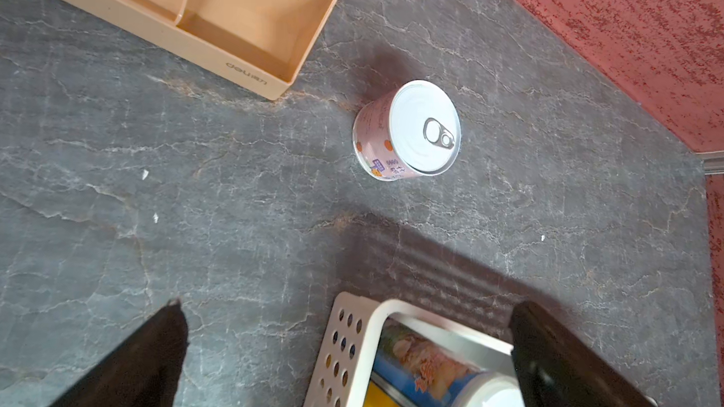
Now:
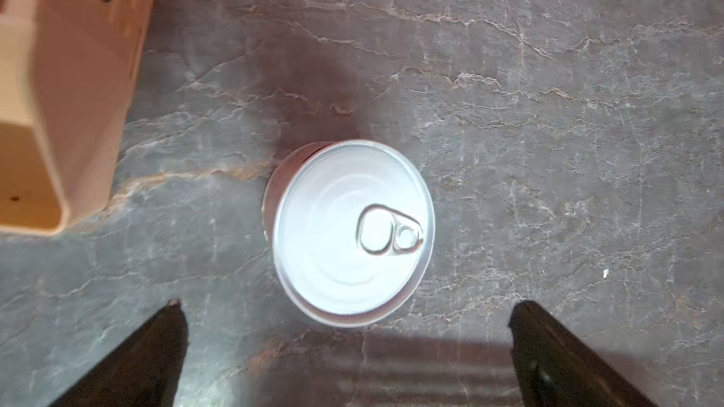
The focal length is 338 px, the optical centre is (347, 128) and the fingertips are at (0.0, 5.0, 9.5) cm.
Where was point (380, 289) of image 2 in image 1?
[432, 162]
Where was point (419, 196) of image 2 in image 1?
[453, 122]
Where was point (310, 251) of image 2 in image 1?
[403, 129]
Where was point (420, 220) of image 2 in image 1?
[453, 134]
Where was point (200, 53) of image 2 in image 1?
[330, 33]
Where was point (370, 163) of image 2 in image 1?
[432, 97]
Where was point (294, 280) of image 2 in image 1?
[394, 144]
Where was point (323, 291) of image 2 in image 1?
[408, 154]
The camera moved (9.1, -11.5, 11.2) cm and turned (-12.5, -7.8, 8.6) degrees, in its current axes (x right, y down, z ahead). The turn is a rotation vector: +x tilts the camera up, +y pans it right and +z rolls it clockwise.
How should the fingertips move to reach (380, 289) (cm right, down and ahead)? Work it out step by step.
In image 1: (432, 162)
Lens distortion: small
Corrected for the turn = (432, 162) rotated by (12.5, 7.8, -8.6) degrees = (482, 71)
Shift in y = 71 − 289 = -218 px
Pixels from centre = 71 − 128 = -57 px
Depth = (focal length × move down − pixels from centre × move ahead) ÷ shift = (338 × (-11.5) − (-57) × 11.2) ÷ (-218) = (-3887 − (-638.4)) ÷ (-218) = -3248.6 ÷ (-218) = 14.9 cm
Right of the camera ≈ 1.4 cm
Down from the camera ≈ 6.7 cm
From the fingertips = (right, down, depth) − fingertips = (1.4, 6.7, 14.9) − (0.0, 5.0, 9.5) = (1.4, 1.7, 5.4) cm
Would closing now pinch that exact spot? no
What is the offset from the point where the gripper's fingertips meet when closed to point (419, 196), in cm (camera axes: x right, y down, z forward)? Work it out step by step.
In image 1: (453, 122)
Lens distortion: small
Corrected for the turn = (453, 122) rotated by (12.5, 7.8, -8.6) degrees = (503, 23)
Shift in y = 23 − 196 = -173 px
Pixels from centre = 23 − 128 = -105 px
Depth = (focal length × move down − pixels from centre × move ahead) ÷ shift = (338 × (-11.5) − (-105) × 11.2) ÷ (-173) = (-3887 − (-1176)) ÷ (-173) = -2711 ÷ (-173) = 15.7 cm
Right of the camera ≈ 3.3 cm
Down from the camera ≈ 3.0 cm
From the fingertips = (right, down, depth) − fingertips = (3.3, 3.0, 15.7) − (0.0, 5.0, 9.5) = (3.3, -2.0, 6.2) cm
Would closing now pinch that exact spot? no
